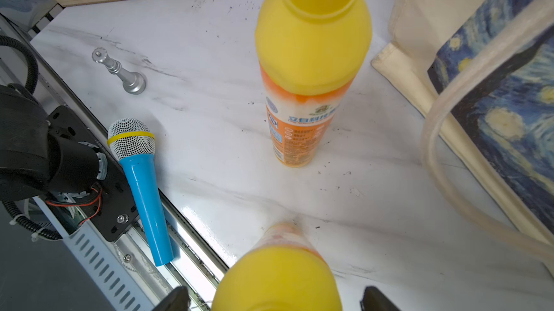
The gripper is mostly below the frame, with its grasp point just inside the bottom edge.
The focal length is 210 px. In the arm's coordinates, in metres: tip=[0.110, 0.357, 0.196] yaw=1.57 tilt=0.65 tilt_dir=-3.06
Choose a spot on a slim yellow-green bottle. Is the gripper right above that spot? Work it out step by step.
Slim yellow-green bottle: pixel (251, 308)
Where the gripper would land: (284, 249)
Gap right in the picture ≈ -0.006 m
Gap up in the picture ≈ 0.007 m (measured in the arm's xy plane; from this camera angle, the point appears below the landing spot)
Picture right, in the arm's axes = (cos(yaw), sin(yaw)) = (cos(1.57), sin(1.57)) = (0.001, 1.000)
Picture up, in the arm's axes = (-sin(yaw), cos(yaw)) = (-1.000, 0.001)
Move = gap right × picture right + gap up × picture up = -0.006 × (0.001, 1.000) + 0.007 × (-1.000, 0.001) = (-0.007, -0.006) m
Goal = tip + move = (0.110, 0.357) + (-0.007, -0.006) = (0.103, 0.351) m
Distance to move = √((-0.007)² + (-0.006)²) = 0.009 m
Lined up (within 0.02 m)? 0.009 < 0.02, so yes
